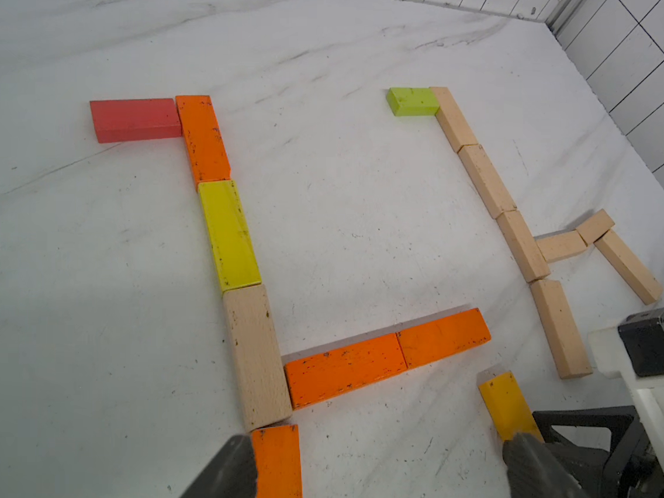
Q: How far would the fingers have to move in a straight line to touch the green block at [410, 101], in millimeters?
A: 415 mm away.
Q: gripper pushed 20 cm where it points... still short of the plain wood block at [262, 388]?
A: No
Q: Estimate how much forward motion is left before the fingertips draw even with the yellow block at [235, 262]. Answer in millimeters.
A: The yellow block at [235, 262] is 185 mm ahead.
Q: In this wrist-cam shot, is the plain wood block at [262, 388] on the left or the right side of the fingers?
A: Going by the photo, left.
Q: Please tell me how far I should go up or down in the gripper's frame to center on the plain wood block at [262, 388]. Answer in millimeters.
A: Move the gripper 116 mm down.
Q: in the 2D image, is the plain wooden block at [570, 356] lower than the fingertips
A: No.
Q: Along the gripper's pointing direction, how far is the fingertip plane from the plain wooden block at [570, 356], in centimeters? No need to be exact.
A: That'd be 22 cm.
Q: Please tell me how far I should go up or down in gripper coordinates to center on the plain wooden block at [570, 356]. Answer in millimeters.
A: Shift 179 mm down.
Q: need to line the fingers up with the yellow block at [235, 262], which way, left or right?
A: My answer: left.
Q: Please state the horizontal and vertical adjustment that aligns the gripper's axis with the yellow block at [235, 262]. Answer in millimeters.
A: The gripper should go 101 mm left and 63 mm down.
